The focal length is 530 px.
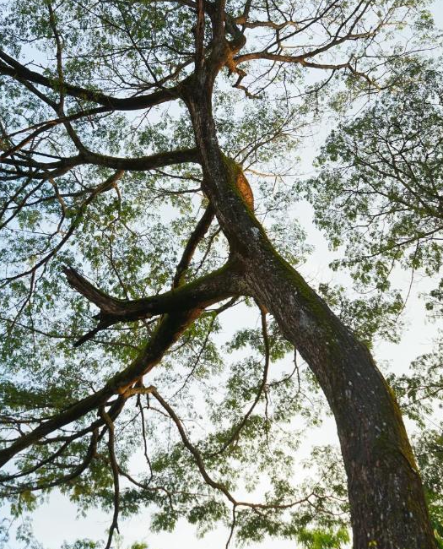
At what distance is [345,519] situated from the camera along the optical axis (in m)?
6.37

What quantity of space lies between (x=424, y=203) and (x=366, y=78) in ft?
9.40

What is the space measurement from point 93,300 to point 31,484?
3.08 meters

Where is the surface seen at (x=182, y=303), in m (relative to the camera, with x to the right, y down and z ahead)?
(-0.36, 0.27, 4.91)

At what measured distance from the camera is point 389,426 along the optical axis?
3.07 meters

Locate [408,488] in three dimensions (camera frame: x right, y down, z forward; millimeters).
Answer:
(983, 1125, 2836)

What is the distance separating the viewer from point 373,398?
10.6ft

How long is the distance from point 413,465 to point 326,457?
166 inches

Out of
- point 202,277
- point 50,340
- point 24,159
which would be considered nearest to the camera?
point 202,277

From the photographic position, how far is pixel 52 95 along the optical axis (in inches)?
238

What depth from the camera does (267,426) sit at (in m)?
7.29

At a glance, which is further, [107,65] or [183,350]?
[183,350]

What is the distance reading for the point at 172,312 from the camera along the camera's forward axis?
4987 mm

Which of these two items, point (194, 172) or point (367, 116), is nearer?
point (367, 116)

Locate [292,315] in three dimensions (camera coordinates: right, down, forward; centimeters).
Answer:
(51, 30, 390)

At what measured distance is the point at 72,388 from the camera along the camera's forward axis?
6.73 m

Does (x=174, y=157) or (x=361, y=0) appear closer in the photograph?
(x=174, y=157)

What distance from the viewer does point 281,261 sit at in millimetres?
4379

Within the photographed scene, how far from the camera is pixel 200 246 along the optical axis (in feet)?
25.2

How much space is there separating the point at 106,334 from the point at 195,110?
3.36m

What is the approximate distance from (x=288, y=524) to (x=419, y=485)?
4.10 metres

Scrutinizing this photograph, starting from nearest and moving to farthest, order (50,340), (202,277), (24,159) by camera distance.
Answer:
(202,277) → (24,159) → (50,340)

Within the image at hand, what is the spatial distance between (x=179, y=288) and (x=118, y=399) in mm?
1648
